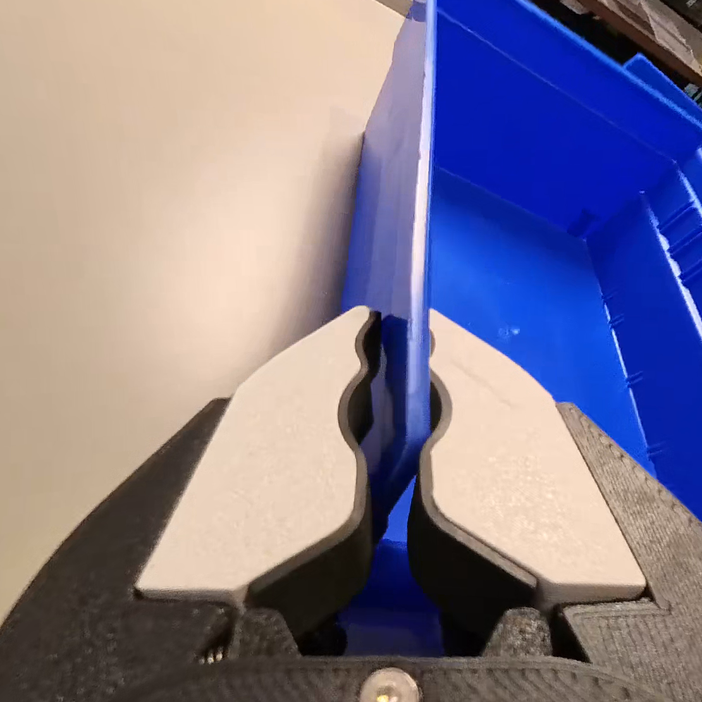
The distance from point (221, 196) to the blue bin at pixel (549, 110) is 20.6 cm.
The straight-line distance between point (121, 477) and point (679, 6) is 308.5 cm.
Relative to the camera, point (679, 6) is deeper than point (646, 449) by 195.3 cm.
Point (121, 477) and the blue bin at pixel (549, 110) differ in depth, and the closer of them is point (121, 477).
Judging by eye, point (344, 523) is 7.2 cm from the camera.
Between point (221, 196) and point (604, 101), the lens is nearest to point (221, 196).
From the viewpoint of this photo, point (536, 327) is 28.1 cm away.
